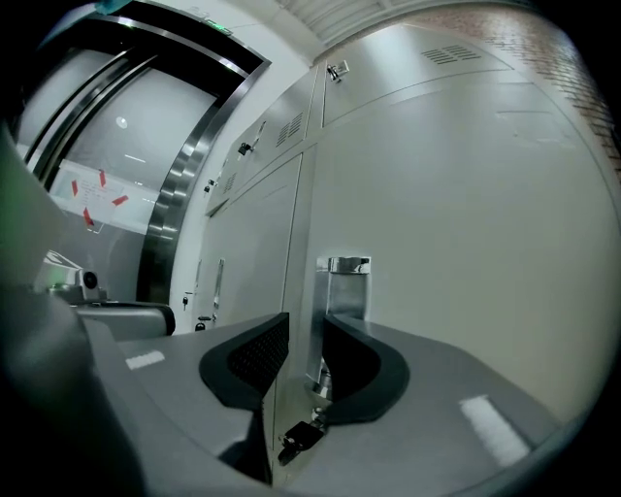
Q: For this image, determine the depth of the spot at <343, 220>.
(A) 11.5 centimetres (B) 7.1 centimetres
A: A
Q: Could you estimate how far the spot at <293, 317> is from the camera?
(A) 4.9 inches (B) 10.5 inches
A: A
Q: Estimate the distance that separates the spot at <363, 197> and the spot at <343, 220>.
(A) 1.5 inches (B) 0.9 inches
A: B
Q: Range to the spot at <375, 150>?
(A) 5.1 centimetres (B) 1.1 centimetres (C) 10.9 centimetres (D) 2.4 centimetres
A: C
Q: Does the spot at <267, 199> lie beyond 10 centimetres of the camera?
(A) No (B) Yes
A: B
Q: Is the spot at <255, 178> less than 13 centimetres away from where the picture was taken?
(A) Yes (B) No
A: B
